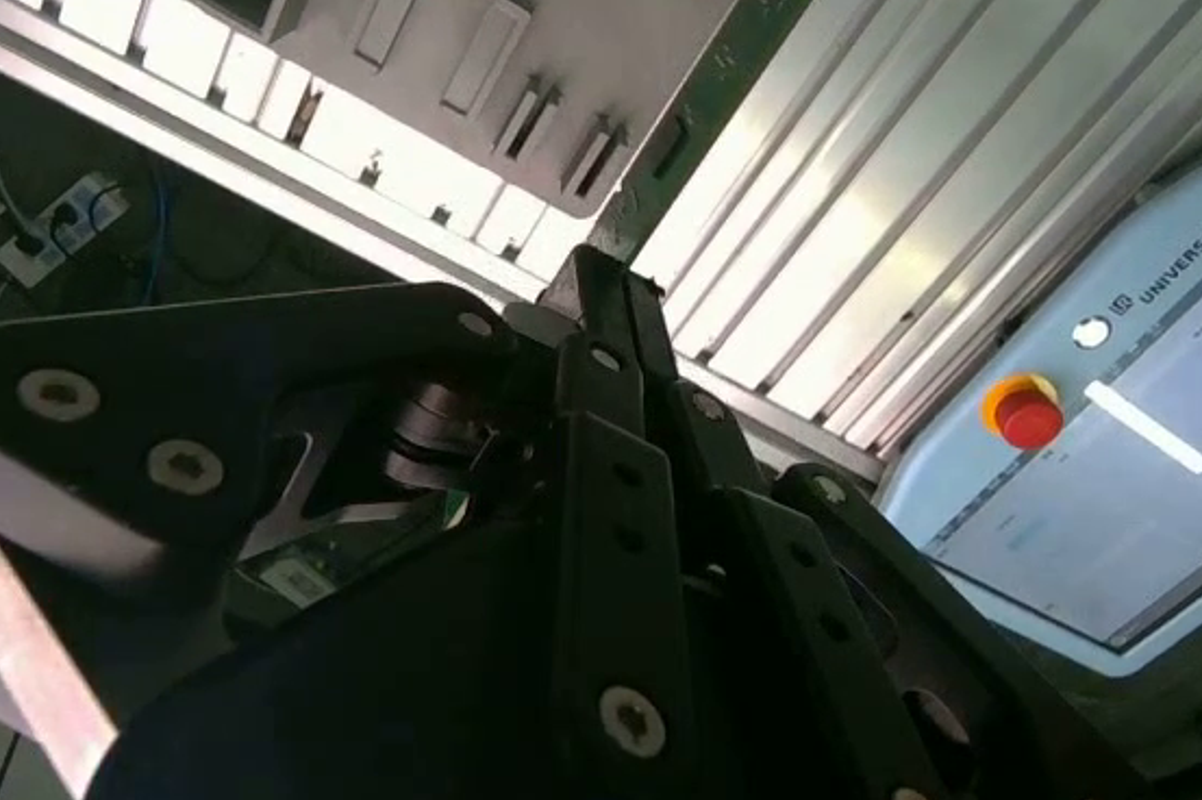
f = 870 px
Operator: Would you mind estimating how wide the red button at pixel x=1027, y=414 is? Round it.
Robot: 0.03 meters.
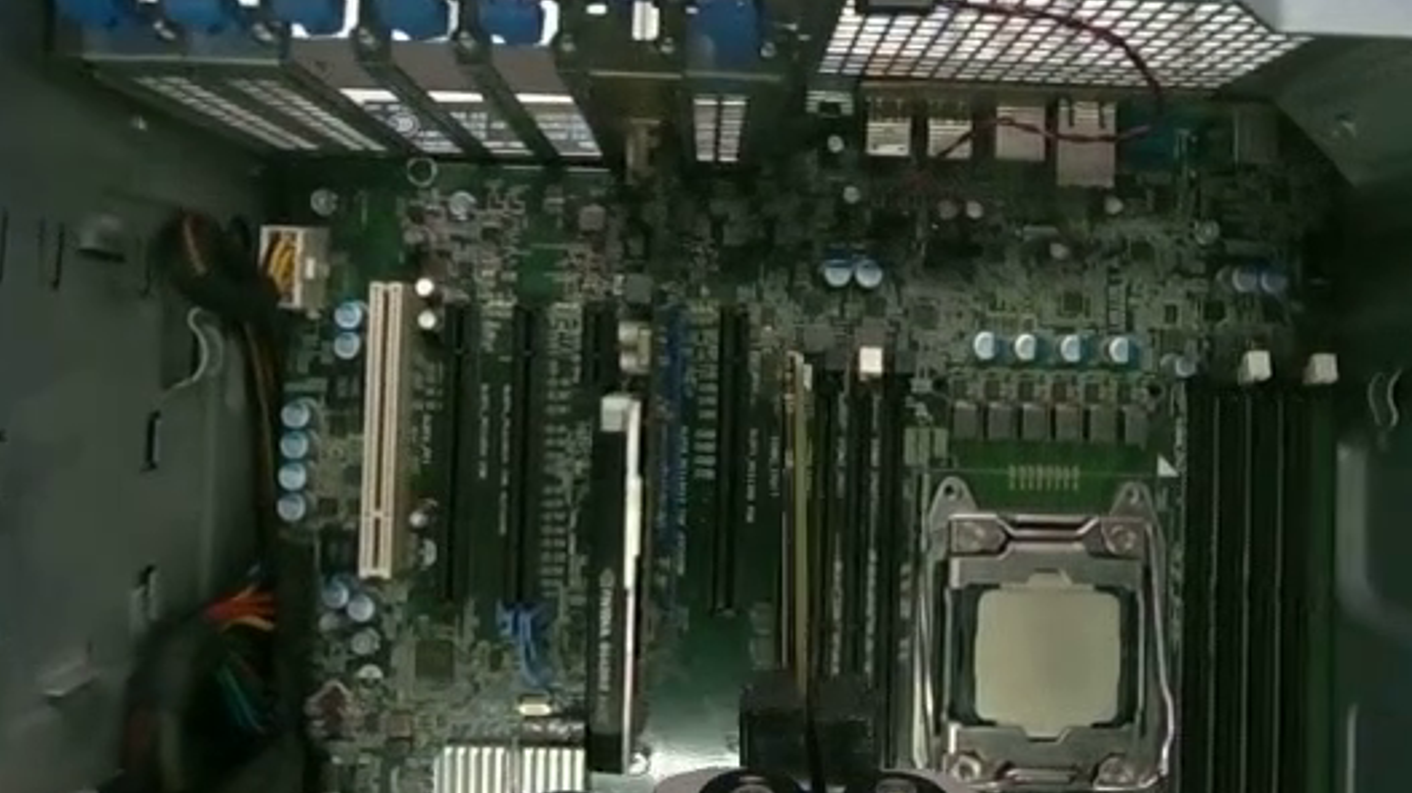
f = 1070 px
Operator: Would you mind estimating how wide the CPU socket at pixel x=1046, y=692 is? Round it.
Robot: 0.07 meters.
